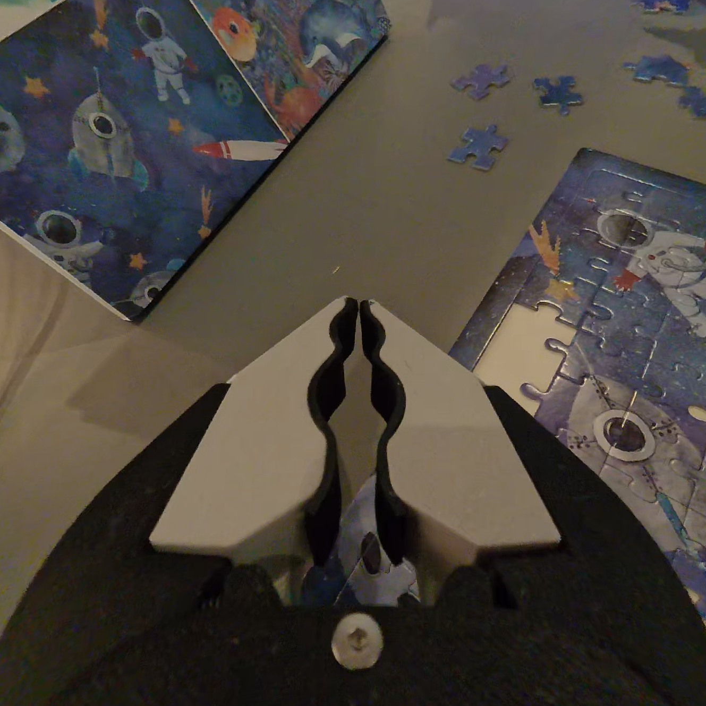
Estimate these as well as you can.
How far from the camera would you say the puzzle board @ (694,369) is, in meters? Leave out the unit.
0.181
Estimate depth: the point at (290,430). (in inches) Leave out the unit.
3.3
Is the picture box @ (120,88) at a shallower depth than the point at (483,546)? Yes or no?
No.
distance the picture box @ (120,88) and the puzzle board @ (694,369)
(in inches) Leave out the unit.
11.4
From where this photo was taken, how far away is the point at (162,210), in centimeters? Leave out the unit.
22.2
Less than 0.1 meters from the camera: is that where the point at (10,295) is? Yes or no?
No.
